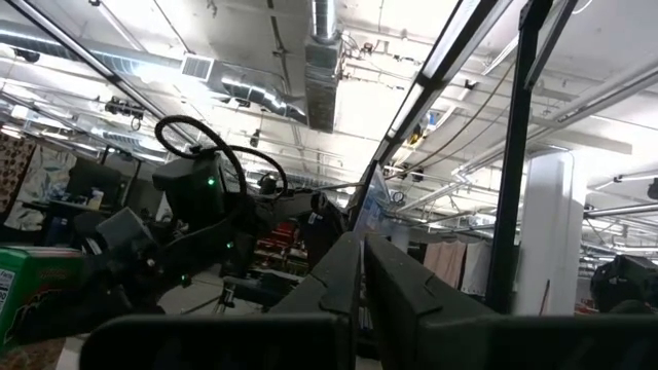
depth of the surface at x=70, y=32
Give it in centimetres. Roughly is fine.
360 cm
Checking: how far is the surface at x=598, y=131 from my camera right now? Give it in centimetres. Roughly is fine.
354 cm
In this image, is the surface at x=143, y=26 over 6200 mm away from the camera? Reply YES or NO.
NO
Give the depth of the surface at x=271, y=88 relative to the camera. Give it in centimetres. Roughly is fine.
383 cm
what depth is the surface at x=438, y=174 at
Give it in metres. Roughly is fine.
5.29 m
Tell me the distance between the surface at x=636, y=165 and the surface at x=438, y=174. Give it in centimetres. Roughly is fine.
237 cm
